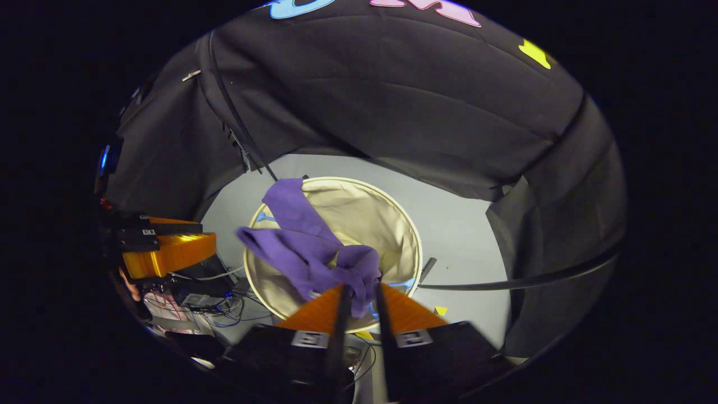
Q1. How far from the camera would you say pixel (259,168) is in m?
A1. 0.979 meters

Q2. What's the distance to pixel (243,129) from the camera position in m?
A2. 0.518 meters

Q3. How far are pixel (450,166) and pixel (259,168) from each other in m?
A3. 1.113 meters

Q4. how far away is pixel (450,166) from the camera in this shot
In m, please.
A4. 0.840 meters

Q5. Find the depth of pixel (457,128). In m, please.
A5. 0.594 meters

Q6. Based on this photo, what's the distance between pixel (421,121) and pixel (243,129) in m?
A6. 0.706 meters

